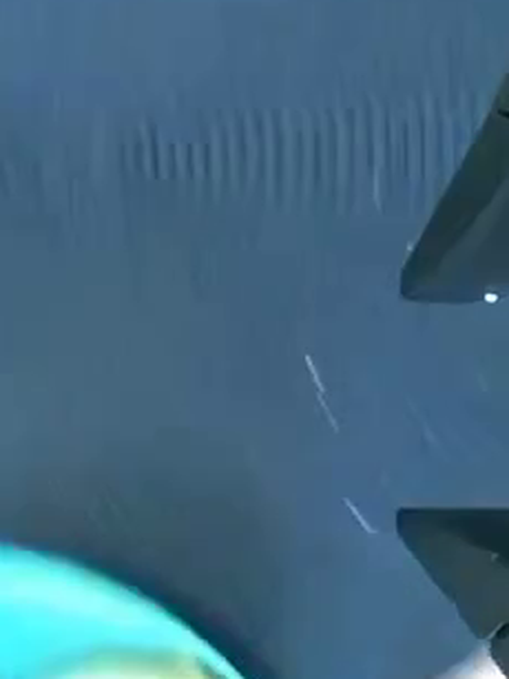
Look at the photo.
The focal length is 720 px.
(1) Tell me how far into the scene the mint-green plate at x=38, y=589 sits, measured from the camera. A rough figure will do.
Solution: 0.20 m
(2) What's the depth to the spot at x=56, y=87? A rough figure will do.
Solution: 0.24 m
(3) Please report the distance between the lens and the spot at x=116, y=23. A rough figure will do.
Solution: 0.24 m
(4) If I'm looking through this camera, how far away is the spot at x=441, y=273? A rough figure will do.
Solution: 0.09 m
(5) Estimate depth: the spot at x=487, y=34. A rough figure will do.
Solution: 0.23 m
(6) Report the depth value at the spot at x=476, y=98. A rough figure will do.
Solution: 0.23 m
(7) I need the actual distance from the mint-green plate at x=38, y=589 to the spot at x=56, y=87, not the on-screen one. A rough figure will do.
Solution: 0.15 m
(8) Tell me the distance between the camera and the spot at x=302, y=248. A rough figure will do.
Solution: 0.23 m
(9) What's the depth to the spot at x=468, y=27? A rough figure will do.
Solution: 0.23 m
